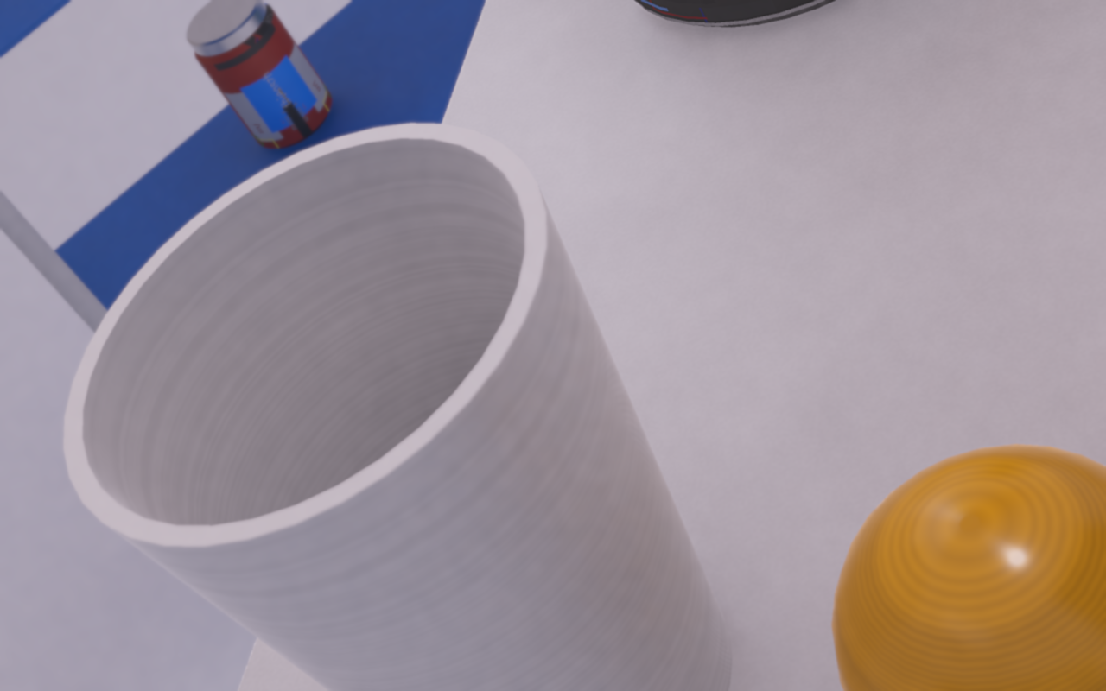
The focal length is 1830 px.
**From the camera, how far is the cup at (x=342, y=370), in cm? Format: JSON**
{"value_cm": 28}

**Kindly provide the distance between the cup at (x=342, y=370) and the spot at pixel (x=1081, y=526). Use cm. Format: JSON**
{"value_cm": 12}

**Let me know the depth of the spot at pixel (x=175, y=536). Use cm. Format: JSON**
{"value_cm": 22}

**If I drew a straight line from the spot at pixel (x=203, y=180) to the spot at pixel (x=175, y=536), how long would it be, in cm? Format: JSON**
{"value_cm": 147}

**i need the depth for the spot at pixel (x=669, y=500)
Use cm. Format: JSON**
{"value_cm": 27}

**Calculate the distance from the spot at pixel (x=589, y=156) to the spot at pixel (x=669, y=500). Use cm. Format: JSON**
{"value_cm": 14}

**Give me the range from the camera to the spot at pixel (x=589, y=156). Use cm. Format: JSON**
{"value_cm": 40}

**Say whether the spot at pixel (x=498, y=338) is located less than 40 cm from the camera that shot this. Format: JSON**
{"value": true}

